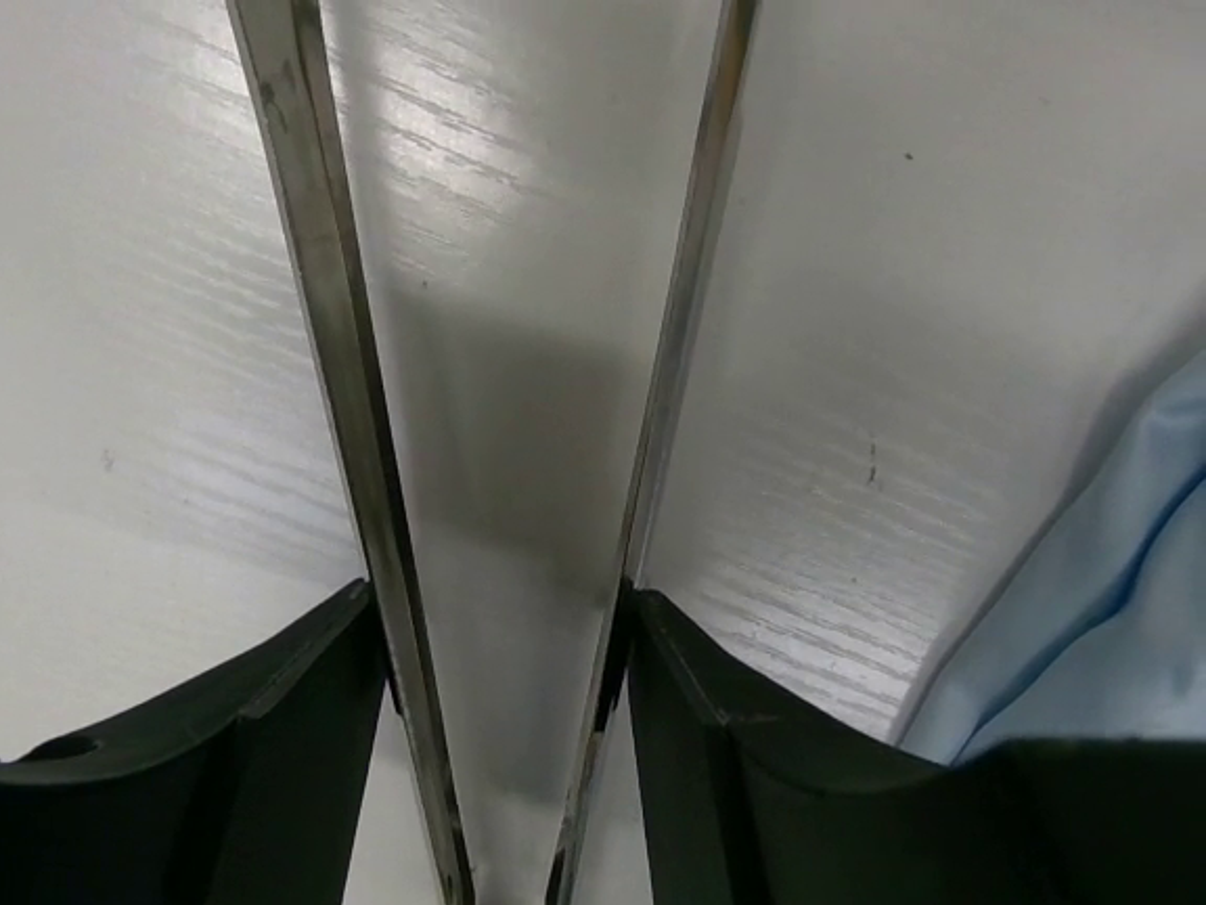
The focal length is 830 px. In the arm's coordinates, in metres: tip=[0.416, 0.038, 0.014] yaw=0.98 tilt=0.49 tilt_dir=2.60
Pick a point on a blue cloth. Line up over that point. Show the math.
Blue cloth: at (1087, 648)
Where the gripper would land: (503, 598)
Gap right in the picture ≈ 0.096 m
Gap up in the picture ≈ 0.003 m
Picture right, in the arm's axes = (cos(yaw), sin(yaw)) = (cos(0.98), sin(0.98)) = (0.557, 0.830)
Picture up, in the arm's axes = (-sin(yaw), cos(yaw)) = (-0.830, 0.557)
Move = gap right × picture right + gap up × picture up = 0.096 × (0.557, 0.830) + 0.003 × (-0.830, 0.557) = (0.051, 0.081) m
Target = tip + move = (0.416, 0.038) + (0.051, 0.081) = (0.467, 0.119) m
Distance to move = √(0.051² + 0.081²) = 0.096 m
Lined up already (within 0.02 m)? 0.096 ≥ 0.02, so no
